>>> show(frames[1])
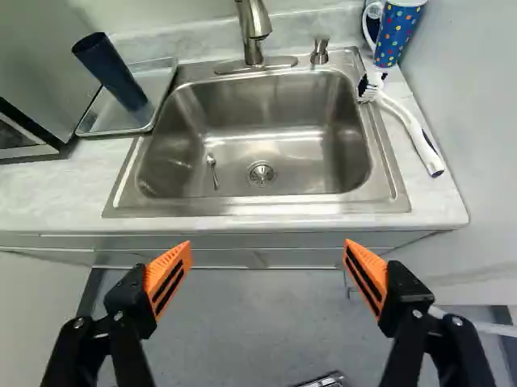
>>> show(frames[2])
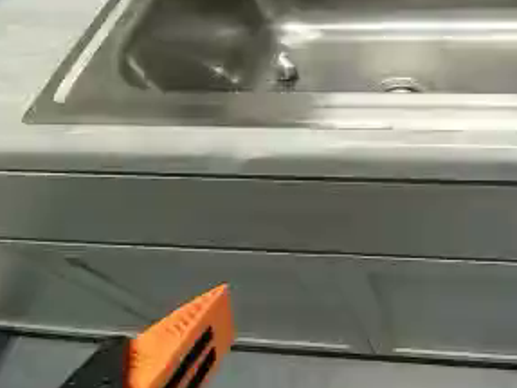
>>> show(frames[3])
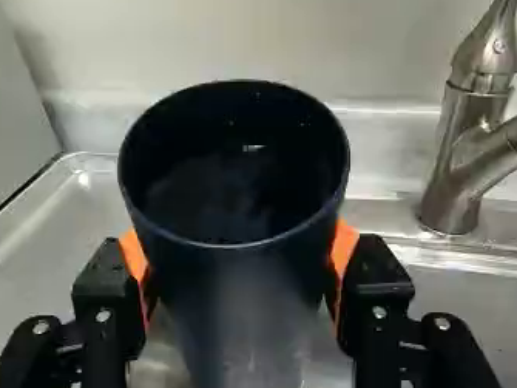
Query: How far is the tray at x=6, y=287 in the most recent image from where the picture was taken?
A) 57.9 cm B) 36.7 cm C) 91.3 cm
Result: B)
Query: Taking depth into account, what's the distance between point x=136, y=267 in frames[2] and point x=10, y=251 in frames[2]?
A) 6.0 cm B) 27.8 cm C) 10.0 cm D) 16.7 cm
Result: D)
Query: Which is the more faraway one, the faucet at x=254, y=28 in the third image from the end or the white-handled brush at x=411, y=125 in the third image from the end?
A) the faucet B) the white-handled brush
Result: B)
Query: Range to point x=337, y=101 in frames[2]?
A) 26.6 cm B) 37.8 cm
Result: B)
